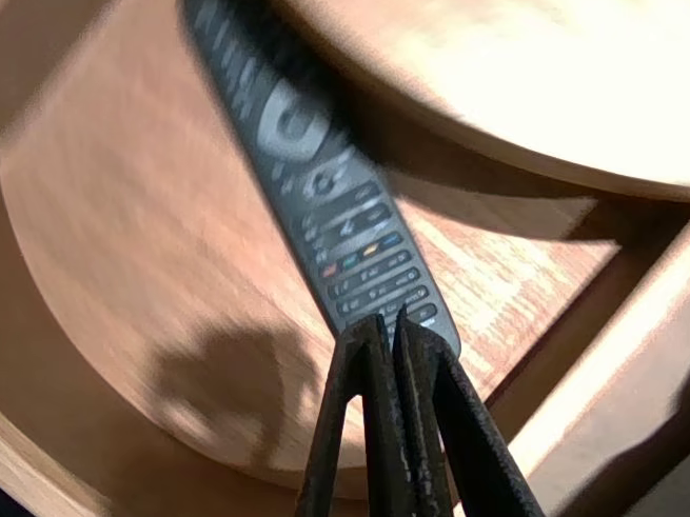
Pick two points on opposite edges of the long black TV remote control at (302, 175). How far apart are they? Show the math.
Real size: about 4.7 cm
Endpoints: (264, 194), (358, 148)
Size in pixels = sqrt((358 - 264)^2 + (194 - 148)^2) = 105 px
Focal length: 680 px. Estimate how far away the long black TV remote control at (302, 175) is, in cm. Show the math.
Depth = focal length * real size / size in pixels = 680 * 4.7 / 105 = 30.4 cm
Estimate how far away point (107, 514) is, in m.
0.22
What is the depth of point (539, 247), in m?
0.32
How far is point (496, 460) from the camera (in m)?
0.10
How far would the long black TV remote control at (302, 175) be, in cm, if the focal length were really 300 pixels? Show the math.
Depth = focal length * real size / size in pixels = 300 * 4.7 / 105 = 13.4 cm
